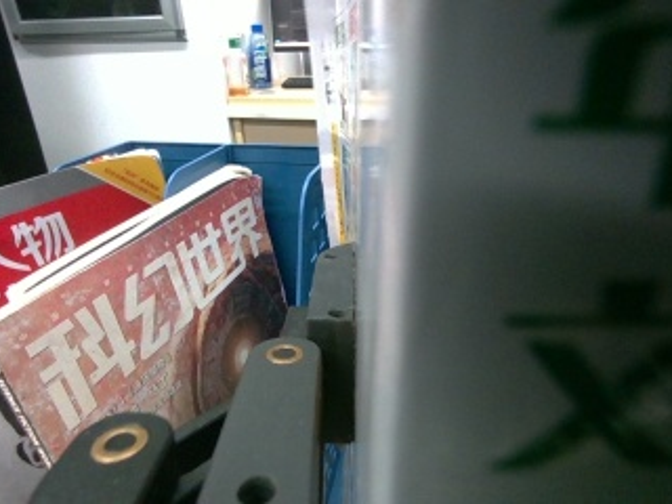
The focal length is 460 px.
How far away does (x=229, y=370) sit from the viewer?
27.9 cm

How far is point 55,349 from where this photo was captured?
0.574ft

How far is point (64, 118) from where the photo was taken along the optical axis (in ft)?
5.369

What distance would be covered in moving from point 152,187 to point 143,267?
12.3 cm

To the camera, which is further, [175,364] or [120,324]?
[175,364]

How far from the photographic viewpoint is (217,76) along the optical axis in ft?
4.802

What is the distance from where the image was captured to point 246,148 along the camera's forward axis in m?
0.331

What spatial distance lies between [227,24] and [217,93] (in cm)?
21.0

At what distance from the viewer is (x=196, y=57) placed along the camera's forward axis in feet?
4.757

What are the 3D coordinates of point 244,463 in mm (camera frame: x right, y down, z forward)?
(-12, 27, 59)

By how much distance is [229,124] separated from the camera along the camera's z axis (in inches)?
59.88

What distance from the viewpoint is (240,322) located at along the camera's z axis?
0.290 metres

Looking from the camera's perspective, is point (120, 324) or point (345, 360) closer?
point (345, 360)

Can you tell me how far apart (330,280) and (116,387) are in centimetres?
14.4

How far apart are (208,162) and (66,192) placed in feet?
0.288

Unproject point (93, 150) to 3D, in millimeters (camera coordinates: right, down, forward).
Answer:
(-870, -366, 1670)

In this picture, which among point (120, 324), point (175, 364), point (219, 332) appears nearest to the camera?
point (120, 324)
